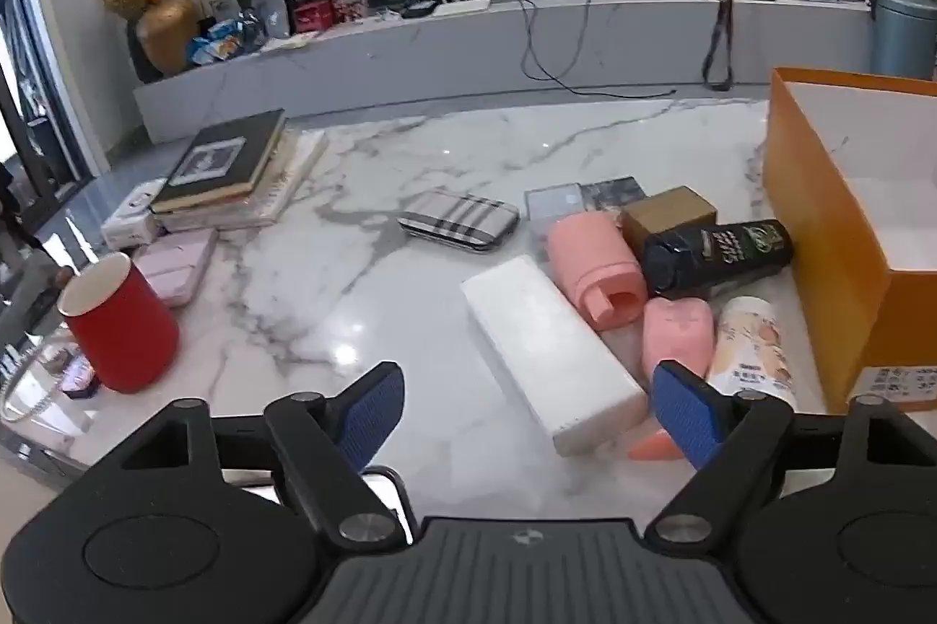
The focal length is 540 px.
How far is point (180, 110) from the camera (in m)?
2.066
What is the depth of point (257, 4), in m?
1.944
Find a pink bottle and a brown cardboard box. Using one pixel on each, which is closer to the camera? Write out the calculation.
Pink bottle: at (595, 264), depth ≈ 35.5 cm
Brown cardboard box: at (915, 208), depth ≈ 43.6 cm
Compare the depths: 35.5 < 43.6
Answer: pink bottle
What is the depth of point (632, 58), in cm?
176.7
